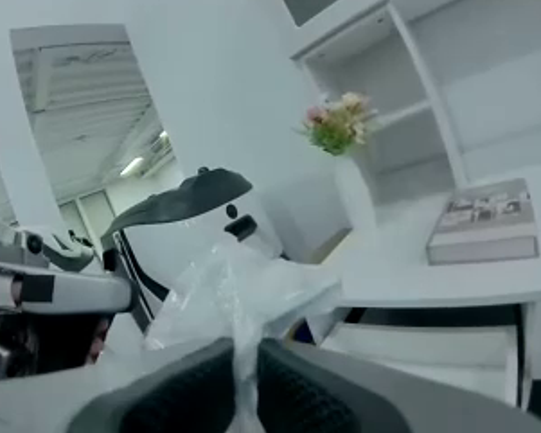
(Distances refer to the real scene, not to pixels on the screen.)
What distance separates pixel column 351, row 243 from pixel column 168, row 117?
About 1461 mm apart.

Say which is more distant from the camera: pixel column 168, row 117 or pixel column 351, row 243.
Pixel column 168, row 117 is deeper.

Report the depth value at pixel column 191, row 209.
I'd estimate 864 mm.

Compute the depth of pixel column 155, row 250 in camera coordinates.
The camera is 854 mm from pixel column 155, row 250.

Tell me how far into the scene pixel column 362, row 182 sits, measured from the camera.
About 652 mm from the camera.

Can you tell me whether pixel column 275, row 78 or pixel column 270, row 175 is closer to the camera?
Pixel column 275, row 78 is closer to the camera.

